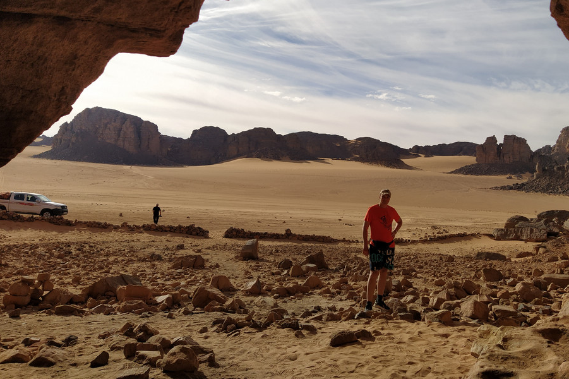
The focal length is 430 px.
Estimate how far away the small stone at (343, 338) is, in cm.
428.5
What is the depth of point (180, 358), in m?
3.559
